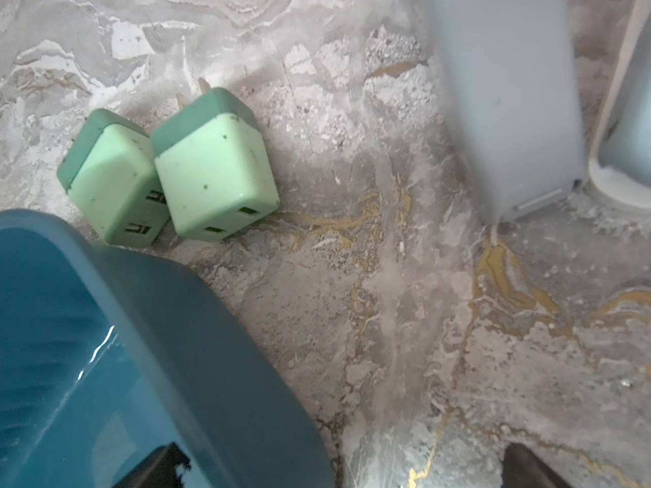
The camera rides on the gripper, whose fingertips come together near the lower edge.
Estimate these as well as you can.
TCP to the mint green plug located at (105, 172) along tool axis (inches):
3.5
tool-frame up/down offset to the mint green plug located at (105, 172) (inches; use signs: + is down):
-2.2
the dark blue plastic storage bin located at (75, 355) distance (gripper tips) (inches):
6.2
